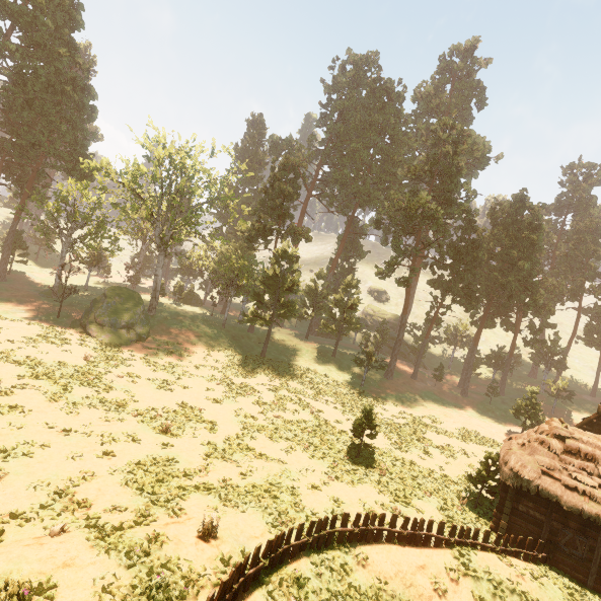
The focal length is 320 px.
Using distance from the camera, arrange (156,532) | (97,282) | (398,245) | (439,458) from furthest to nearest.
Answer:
(97,282), (398,245), (439,458), (156,532)

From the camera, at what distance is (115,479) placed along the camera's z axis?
1367 cm

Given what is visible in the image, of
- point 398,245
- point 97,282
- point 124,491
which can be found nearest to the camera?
point 124,491

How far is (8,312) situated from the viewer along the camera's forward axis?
33.2 meters

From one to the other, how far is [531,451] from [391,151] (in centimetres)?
4884

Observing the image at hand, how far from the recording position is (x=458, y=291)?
148 feet

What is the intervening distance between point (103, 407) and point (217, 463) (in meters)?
7.91

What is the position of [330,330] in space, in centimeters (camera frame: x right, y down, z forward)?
(404, 393, 4240)

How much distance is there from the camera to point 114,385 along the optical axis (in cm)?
2266

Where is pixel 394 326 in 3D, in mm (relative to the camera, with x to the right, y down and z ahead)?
(21110, 5795, 71886)

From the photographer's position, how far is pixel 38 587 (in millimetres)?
7657

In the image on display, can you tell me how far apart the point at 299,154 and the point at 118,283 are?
43.5 meters

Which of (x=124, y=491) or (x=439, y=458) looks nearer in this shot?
(x=124, y=491)

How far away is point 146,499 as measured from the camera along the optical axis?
12.9 m

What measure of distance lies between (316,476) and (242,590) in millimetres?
8755

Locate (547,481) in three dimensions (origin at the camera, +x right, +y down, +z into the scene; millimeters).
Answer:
(12494, 9133, 16166)

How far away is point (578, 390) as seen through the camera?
57.6m

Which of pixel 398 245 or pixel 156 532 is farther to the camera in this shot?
pixel 398 245

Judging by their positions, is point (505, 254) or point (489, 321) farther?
point (489, 321)

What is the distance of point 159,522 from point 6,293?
3951 cm

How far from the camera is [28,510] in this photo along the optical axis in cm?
1099

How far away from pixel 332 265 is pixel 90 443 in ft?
162

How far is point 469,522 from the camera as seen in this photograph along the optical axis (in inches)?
679
